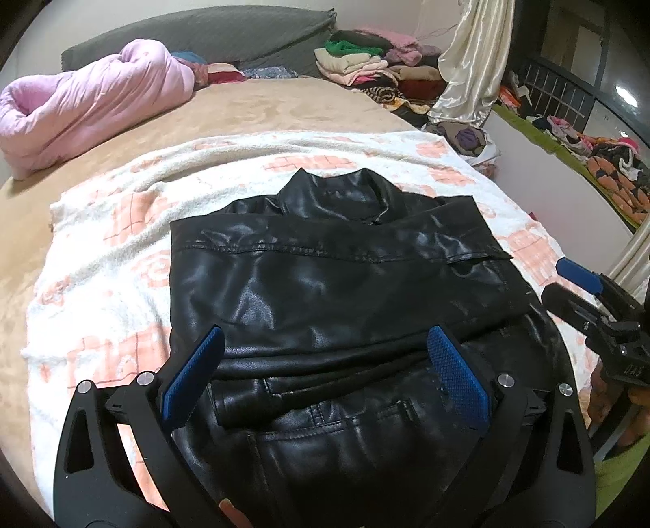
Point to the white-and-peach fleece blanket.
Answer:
[101,284]

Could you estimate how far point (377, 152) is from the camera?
20.66 inches

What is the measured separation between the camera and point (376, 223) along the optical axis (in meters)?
0.33

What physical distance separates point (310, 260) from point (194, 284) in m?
0.11

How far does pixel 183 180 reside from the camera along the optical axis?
360 millimetres

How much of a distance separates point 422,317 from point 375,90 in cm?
156.0

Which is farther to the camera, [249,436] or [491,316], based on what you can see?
[491,316]

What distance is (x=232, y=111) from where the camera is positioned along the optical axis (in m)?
0.69

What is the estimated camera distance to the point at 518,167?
4.282 feet

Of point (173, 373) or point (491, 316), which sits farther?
point (491, 316)

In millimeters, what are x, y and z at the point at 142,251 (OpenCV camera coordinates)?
(-228, -9, 252)

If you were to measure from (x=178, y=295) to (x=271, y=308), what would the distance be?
8.5 cm

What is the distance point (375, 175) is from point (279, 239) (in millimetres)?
228

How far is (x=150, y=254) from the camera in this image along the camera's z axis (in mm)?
252

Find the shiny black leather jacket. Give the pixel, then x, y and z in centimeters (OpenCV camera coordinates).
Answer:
(325, 284), at (0.0, 2.3, 22.1)

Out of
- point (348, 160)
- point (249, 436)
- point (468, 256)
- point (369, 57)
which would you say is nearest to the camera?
point (249, 436)

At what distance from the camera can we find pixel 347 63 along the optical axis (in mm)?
1213

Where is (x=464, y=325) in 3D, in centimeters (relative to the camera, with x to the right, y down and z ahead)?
(13.7, 6.6, 21.3)

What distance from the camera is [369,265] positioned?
0.824ft
